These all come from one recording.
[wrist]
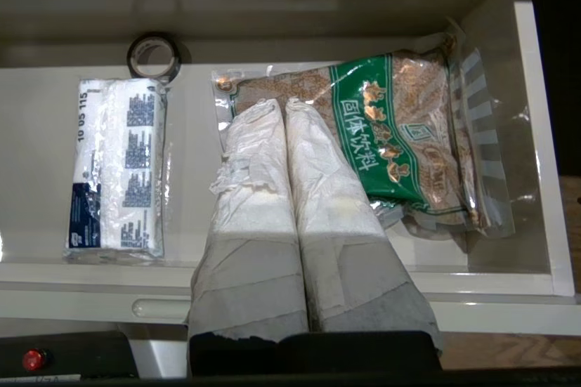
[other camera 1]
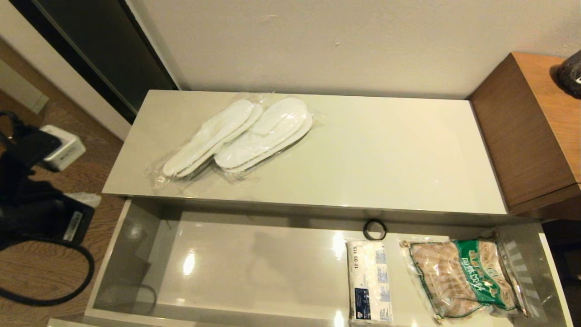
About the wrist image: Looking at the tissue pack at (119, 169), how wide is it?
approx. 9.1 cm
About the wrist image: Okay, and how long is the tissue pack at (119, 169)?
approx. 17.9 cm
